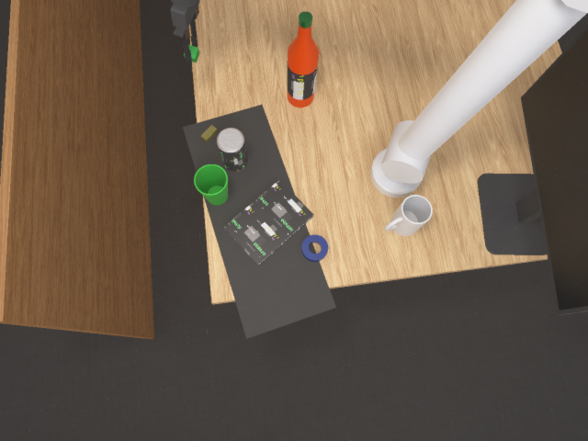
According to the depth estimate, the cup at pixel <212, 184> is 1.13 meters from the camera.
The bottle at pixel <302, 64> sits 1.04 meters from the camera.
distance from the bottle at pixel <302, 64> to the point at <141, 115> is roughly 1.22 meters
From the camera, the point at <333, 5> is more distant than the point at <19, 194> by 0.40 meters.
